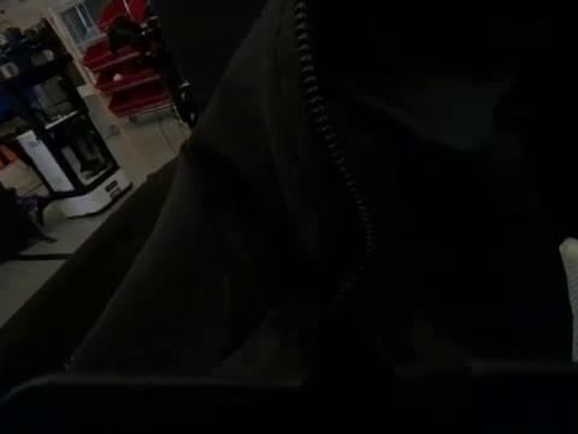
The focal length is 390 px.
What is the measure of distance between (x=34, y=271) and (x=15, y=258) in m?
0.494

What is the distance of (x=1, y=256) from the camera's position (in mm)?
2972

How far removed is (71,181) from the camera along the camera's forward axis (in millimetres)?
3118

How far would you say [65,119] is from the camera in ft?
10.033

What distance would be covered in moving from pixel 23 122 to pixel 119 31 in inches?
62.36

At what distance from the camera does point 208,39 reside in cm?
133.7

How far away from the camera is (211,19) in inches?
51.26

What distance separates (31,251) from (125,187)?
883mm

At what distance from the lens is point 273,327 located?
0.072 meters

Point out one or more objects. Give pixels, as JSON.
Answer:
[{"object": "zipper", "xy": [342, 181]}]

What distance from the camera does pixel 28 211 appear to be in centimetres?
336.7

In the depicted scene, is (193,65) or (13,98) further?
(13,98)

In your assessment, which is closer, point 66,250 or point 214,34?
point 214,34

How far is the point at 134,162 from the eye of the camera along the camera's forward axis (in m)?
3.447

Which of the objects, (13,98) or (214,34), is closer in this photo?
(214,34)

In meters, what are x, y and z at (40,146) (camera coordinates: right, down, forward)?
(-1.927, -0.545, 2.968)

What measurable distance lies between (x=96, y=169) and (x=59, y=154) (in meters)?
0.336

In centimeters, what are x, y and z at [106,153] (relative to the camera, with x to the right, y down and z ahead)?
(-159.5, -55.1, 337.1)
